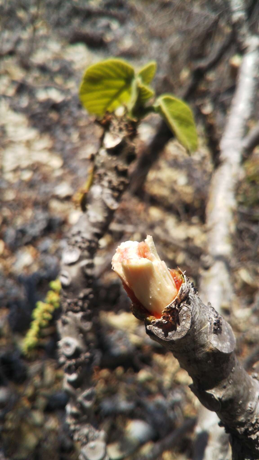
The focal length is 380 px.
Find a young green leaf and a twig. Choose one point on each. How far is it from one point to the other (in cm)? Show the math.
Young green leaf: pixel (106, 86), depth ~ 18.4 cm
Twig: pixel (84, 288), depth ~ 17.4 cm
Gap in the image plane ~ 9.7 cm
Depth gap = 18.4 - 17.4 = 1.0 cm
Distance = sqrt(gap in the image plane**2 + depth gap**2) = sqrt(9.7**2 + 1.0**2) = 9.8 cm
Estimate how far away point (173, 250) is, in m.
0.25
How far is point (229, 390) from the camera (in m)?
0.11
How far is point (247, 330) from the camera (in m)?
0.22
